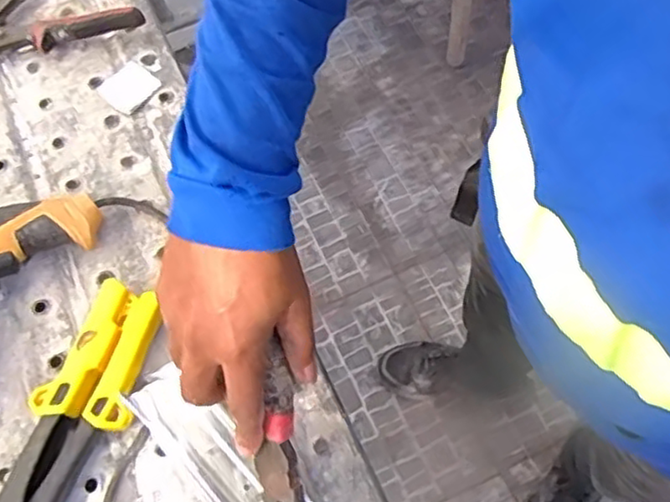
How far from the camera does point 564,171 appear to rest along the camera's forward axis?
29.0 centimetres

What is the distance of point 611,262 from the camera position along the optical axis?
0.920ft

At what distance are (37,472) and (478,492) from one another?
3.264 feet

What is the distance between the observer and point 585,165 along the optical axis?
0.276m

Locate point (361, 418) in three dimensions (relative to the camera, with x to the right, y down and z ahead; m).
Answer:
(0.056, 0.345, 1.384)

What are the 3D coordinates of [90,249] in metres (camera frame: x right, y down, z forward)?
(-0.201, -0.001, 0.562)

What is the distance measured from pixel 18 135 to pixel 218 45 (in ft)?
1.158

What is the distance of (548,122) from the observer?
11.36 inches

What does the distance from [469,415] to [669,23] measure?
1.210m

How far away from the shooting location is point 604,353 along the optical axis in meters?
0.316

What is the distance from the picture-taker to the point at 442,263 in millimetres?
1486

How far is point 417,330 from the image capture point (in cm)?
144.4

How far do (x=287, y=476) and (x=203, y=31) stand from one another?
27.0 centimetres

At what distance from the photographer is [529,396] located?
52.85 inches

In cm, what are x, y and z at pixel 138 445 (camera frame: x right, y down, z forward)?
(-14.0, 13.9, 49.0)

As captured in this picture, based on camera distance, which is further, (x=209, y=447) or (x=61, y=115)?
(x=61, y=115)

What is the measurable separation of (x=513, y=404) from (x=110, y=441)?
1.018 metres

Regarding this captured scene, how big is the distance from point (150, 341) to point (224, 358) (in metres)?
0.153

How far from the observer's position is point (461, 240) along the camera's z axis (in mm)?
1496

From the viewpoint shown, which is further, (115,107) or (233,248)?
(115,107)

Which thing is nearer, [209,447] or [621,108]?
[621,108]

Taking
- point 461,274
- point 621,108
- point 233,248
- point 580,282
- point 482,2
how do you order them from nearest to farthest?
point 621,108
point 580,282
point 233,248
point 461,274
point 482,2

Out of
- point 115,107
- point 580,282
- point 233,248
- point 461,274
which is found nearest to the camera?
point 580,282
